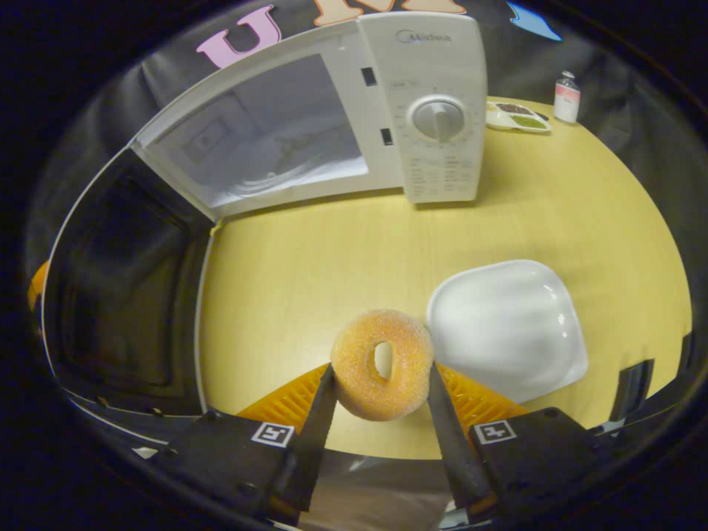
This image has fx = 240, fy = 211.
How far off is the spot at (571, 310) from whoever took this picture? 14.5 centimetres
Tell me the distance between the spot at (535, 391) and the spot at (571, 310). 9.3 centimetres
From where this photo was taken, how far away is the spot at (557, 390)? 12.3 centimetres
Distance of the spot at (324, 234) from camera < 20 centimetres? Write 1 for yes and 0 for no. 0
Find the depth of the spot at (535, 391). 13.1 centimetres
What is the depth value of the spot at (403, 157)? 19.3 centimetres
